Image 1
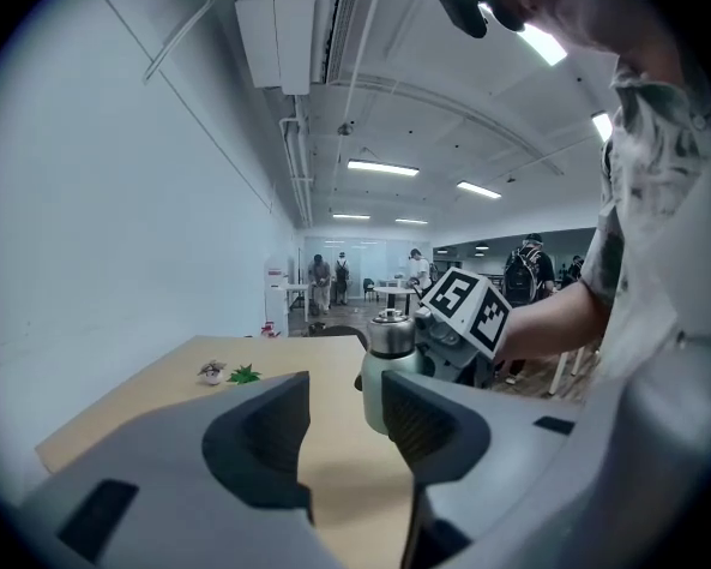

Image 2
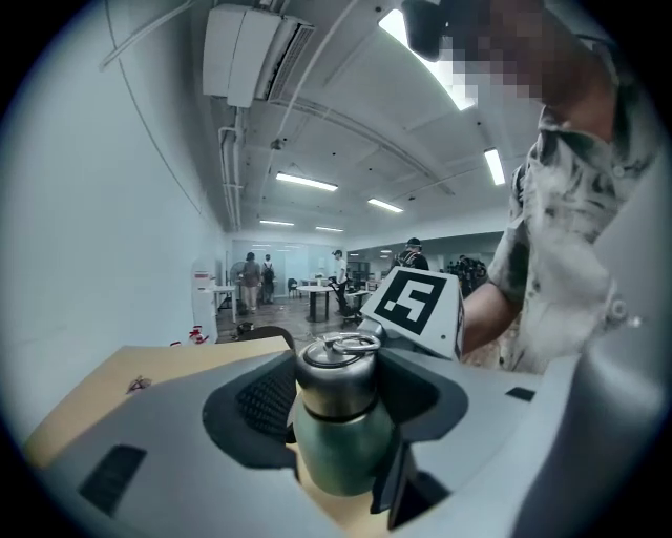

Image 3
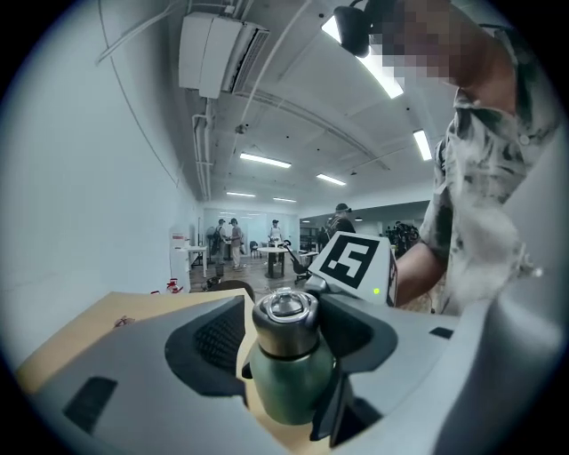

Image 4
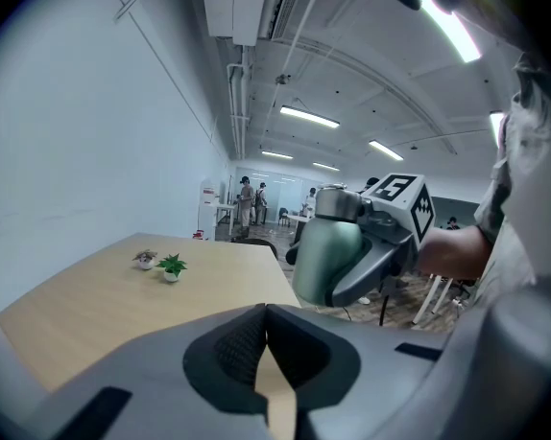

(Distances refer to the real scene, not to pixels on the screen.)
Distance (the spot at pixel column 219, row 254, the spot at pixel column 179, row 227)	1311 millimeters
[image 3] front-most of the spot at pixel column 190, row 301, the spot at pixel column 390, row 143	the spot at pixel column 190, row 301
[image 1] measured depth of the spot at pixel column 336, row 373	663 millimeters
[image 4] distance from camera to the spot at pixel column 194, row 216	2234 millimeters
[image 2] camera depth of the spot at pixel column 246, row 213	5108 millimeters
